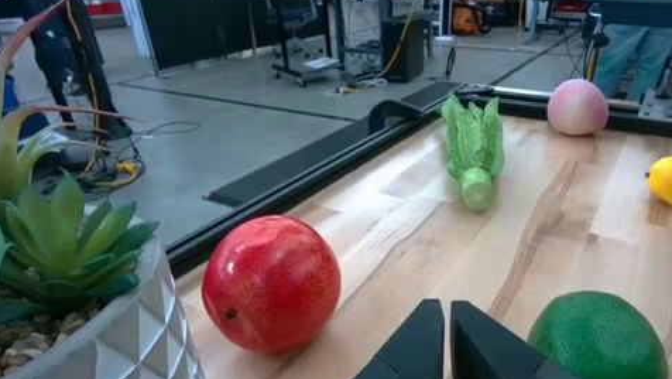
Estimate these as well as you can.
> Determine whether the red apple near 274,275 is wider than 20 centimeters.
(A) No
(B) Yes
A
